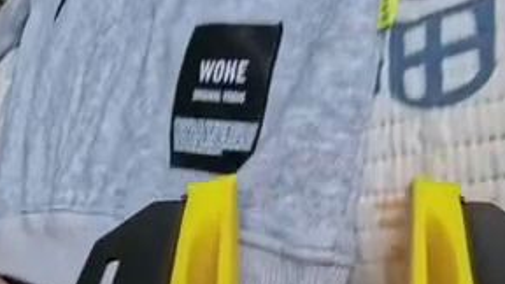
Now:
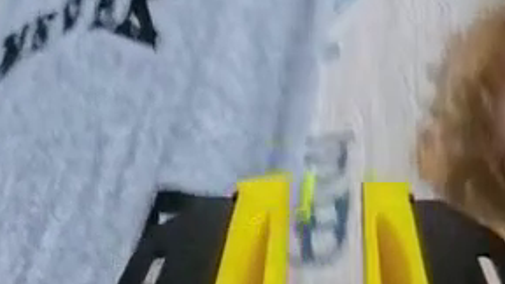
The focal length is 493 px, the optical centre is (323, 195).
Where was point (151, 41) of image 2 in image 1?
out of view
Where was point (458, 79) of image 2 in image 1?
out of view
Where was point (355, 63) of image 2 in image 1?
out of view
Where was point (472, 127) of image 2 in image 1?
out of view
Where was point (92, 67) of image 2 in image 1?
out of view
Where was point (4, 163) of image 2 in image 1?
[73, 67]
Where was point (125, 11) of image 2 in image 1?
out of view
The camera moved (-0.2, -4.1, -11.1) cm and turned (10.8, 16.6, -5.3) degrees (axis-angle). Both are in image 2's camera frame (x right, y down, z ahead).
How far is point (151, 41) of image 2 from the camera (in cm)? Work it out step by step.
In image 1: out of view, so can't triangulate
Depth by eye ~ 44.7 cm
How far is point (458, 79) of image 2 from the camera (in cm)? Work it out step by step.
In image 1: out of view, so can't triangulate
Depth by eye ~ 32.0 cm
